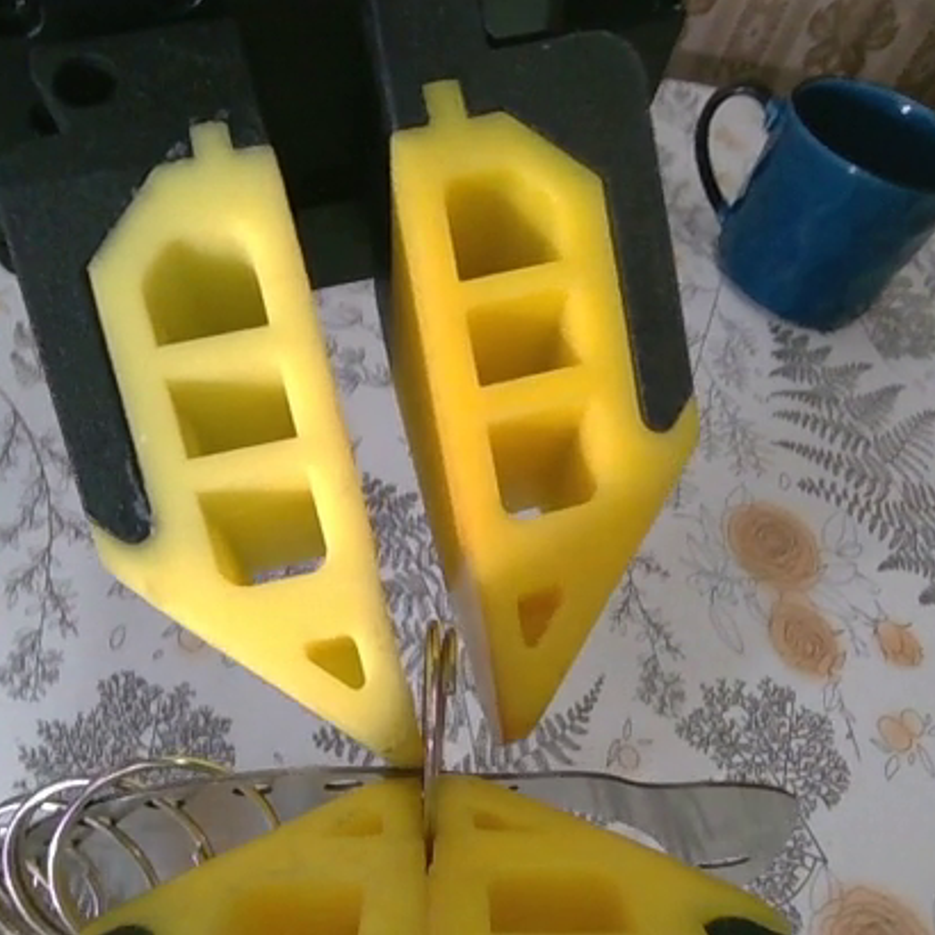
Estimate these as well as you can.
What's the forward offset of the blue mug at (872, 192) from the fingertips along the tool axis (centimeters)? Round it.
approx. 31 centimeters
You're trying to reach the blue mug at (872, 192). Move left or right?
right
